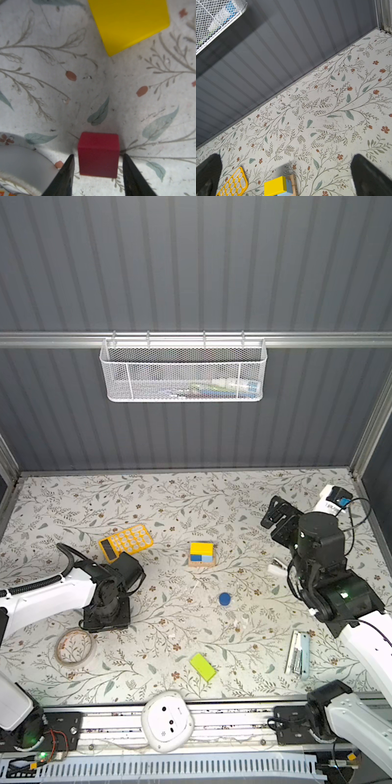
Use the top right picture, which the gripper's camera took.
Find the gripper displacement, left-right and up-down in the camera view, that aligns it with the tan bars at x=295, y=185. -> Right 28 mm, down 309 mm
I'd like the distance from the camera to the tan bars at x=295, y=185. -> About 367 mm
